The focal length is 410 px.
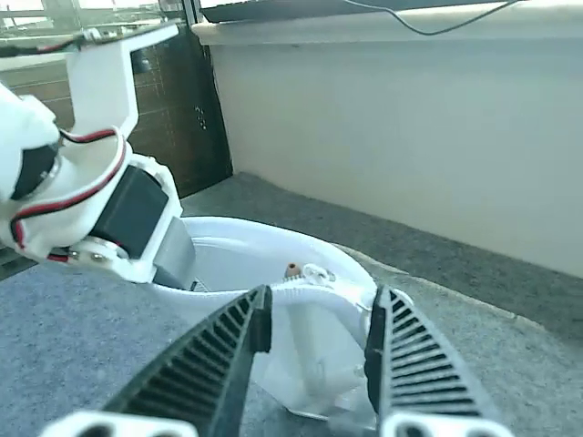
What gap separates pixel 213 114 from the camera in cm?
74.5

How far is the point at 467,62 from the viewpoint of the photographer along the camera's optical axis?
425 mm

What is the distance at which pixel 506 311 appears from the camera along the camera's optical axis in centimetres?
40.2

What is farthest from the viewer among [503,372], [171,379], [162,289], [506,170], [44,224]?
[506,170]

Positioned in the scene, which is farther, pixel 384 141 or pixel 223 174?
pixel 223 174

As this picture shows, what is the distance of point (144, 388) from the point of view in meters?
0.083

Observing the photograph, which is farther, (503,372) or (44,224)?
(503,372)

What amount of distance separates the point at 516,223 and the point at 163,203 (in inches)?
16.14

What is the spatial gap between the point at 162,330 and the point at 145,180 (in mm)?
311

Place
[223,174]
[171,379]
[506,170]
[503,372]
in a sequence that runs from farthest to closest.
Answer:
[223,174] > [506,170] > [503,372] > [171,379]

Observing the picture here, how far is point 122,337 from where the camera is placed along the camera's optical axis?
0.433 m

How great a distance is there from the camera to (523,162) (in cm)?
42.9

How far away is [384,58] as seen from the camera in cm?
48.8

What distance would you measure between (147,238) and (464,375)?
0.133 metres

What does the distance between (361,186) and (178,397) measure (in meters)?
0.529

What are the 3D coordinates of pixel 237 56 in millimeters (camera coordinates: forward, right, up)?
(662, -106, 261)

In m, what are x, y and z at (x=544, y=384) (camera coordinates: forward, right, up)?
(0.328, 0.192, -0.132)

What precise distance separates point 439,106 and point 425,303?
0.726 feet

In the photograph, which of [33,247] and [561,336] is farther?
[561,336]

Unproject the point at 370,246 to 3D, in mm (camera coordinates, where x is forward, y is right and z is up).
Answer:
(530, 87, -35)

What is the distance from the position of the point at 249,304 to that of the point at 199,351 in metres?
0.026

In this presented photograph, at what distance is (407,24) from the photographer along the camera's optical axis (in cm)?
42.5

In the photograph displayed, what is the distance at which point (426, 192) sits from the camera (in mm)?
524
